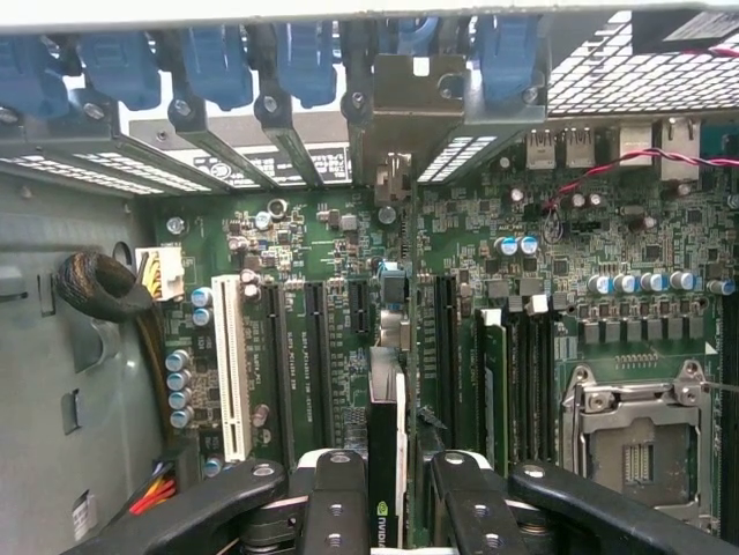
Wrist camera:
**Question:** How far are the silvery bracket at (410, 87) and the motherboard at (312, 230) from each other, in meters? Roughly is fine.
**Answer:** About 0.12 meters.

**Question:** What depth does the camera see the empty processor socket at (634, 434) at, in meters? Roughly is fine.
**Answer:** It's roughly 0.22 meters from the lens.

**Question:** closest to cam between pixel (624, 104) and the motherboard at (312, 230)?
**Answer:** The nearer one is pixel (624, 104).

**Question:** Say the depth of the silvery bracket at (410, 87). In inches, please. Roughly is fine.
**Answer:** 4 inches, roughly.

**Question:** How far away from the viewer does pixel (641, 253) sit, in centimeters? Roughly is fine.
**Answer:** It's 22 centimeters away.

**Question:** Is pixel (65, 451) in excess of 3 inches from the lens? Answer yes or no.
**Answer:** Yes

